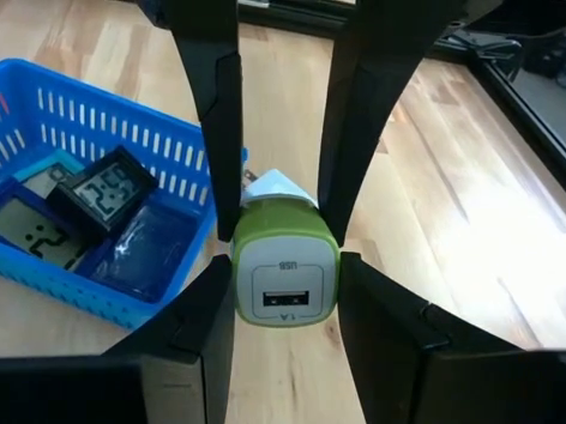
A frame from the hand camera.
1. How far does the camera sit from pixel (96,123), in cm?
23 centimeters
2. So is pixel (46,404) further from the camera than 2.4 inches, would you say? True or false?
false
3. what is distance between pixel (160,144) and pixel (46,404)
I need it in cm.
21 centimeters
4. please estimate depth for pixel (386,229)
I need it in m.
0.29 meters
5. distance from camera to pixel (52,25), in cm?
35 centimeters
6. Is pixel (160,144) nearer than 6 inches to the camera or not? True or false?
false
